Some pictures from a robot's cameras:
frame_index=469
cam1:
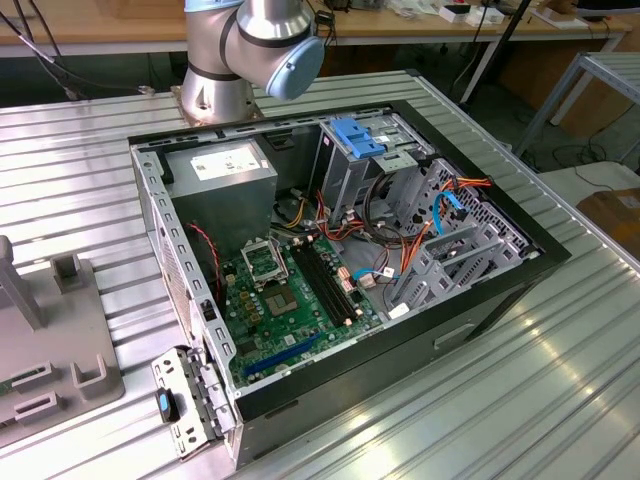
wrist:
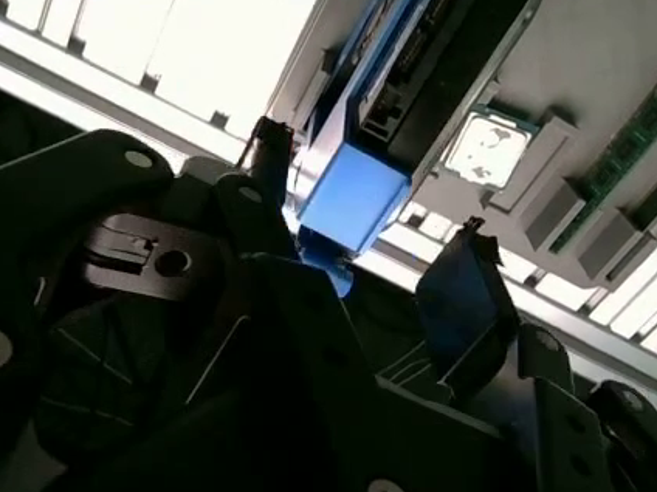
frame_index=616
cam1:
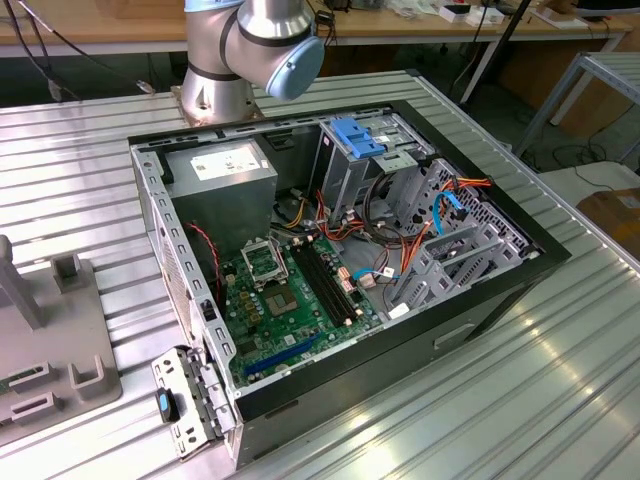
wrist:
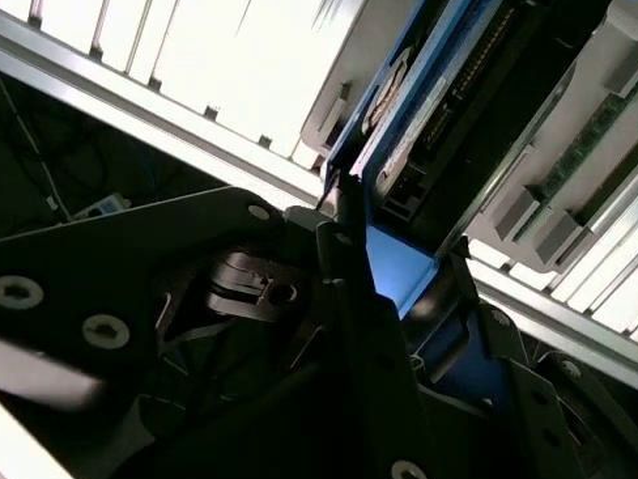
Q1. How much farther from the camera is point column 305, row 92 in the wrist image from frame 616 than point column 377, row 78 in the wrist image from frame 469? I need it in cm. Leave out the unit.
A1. 18.3

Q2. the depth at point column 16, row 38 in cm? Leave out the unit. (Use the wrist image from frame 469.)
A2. 29.7

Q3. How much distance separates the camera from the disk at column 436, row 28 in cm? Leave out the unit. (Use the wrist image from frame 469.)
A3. 14.4

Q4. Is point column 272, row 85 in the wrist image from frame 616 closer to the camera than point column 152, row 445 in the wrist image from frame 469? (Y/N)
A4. N.

